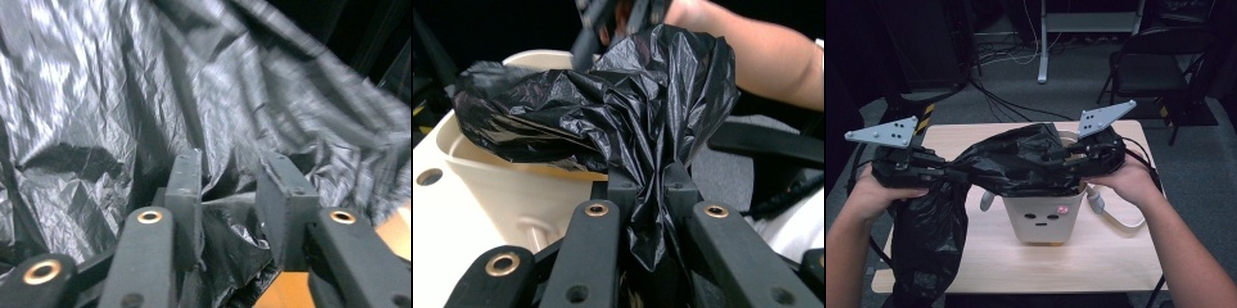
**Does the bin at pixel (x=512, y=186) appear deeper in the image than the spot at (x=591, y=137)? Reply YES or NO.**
YES

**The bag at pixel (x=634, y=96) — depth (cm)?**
11.5 centimeters

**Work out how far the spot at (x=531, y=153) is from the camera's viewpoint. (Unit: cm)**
14.7 centimeters

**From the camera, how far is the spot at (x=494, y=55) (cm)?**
152.3 centimeters

